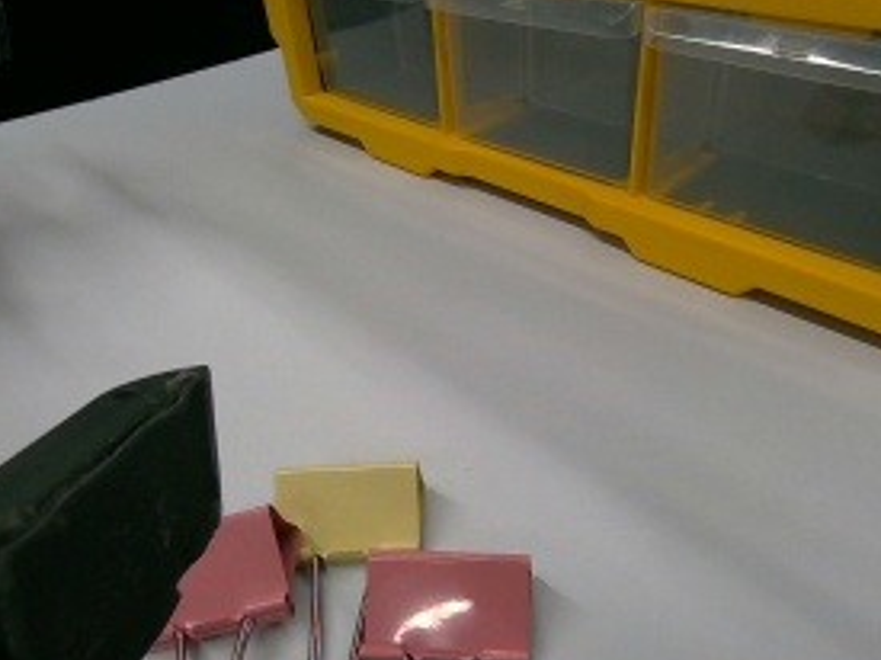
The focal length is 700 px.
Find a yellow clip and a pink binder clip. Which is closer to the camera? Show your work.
Yellow clip: at (354, 504), depth ≈ 19.7 cm
Pink binder clip: at (446, 613), depth ≈ 17.3 cm
Comparison: 17.3 < 19.7
Answer: pink binder clip
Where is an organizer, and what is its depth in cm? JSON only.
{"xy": [767, 107], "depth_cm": 25.6}
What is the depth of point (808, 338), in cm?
26.5
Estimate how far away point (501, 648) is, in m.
0.168
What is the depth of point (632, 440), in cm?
22.8
